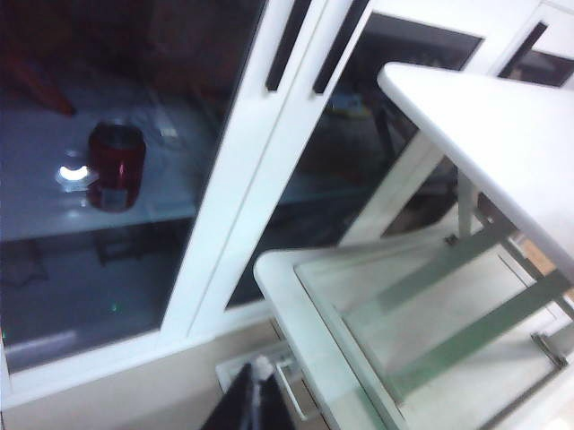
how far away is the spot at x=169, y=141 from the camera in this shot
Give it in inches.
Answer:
20.6 inches
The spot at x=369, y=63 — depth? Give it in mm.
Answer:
548 millimeters
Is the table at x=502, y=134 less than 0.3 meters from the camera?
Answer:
no
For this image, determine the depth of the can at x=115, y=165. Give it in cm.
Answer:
50.3 centimeters
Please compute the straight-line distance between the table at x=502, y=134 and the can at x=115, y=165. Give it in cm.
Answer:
46.4 centimeters
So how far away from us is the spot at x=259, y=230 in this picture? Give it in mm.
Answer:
732 millimeters
